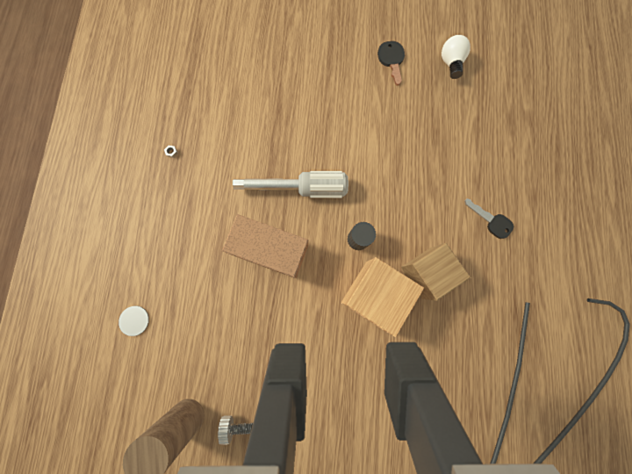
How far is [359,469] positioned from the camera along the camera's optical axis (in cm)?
24.3

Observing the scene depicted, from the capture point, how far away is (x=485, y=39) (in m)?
0.314

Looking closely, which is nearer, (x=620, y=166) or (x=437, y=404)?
(x=437, y=404)

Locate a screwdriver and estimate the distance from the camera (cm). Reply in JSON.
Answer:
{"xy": [305, 184], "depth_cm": 26.0}

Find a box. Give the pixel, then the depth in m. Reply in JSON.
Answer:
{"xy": [266, 246], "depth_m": 0.240}

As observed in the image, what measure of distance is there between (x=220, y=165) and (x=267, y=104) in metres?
0.076

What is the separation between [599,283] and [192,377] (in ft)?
1.208

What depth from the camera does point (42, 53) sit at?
104.6 cm

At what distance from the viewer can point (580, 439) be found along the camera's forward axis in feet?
0.822

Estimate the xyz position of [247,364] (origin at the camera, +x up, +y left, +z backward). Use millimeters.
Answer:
(-108, 58, -255)

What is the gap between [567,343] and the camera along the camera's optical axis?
0.263 meters

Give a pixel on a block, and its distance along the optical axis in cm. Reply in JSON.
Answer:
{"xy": [383, 296], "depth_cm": 22.5}

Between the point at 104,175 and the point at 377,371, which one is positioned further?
the point at 104,175

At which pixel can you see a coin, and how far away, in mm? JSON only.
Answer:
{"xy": [133, 320], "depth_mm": 257}

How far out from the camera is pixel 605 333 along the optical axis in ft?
0.871

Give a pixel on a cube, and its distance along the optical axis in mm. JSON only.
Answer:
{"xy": [436, 271], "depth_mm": 238}

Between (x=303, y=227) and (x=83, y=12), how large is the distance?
31.9 centimetres

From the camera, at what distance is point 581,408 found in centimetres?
25.3

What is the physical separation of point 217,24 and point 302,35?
0.290 feet

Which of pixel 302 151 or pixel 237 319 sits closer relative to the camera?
pixel 237 319

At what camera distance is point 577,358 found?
0.858 ft

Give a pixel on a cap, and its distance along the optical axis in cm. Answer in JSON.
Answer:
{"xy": [361, 236], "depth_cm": 24.6}

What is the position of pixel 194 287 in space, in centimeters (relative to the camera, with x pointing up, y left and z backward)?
(-4.4, 10.7, -26.5)
